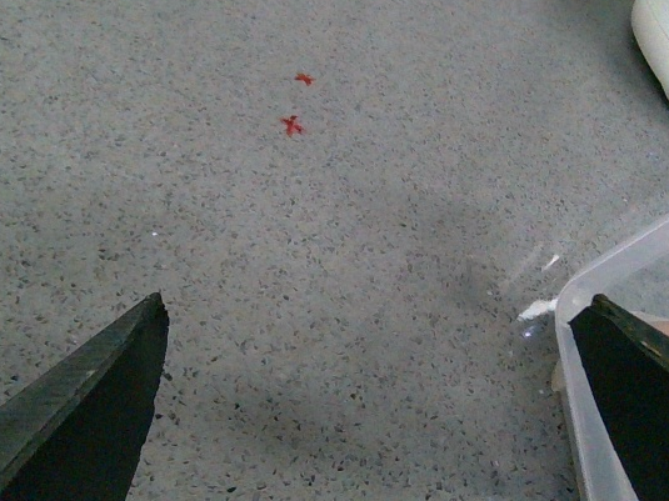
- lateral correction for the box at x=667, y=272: right
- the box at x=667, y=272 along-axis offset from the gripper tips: 14.5cm
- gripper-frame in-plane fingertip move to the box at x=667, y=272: right 18.3cm / down 10.1cm
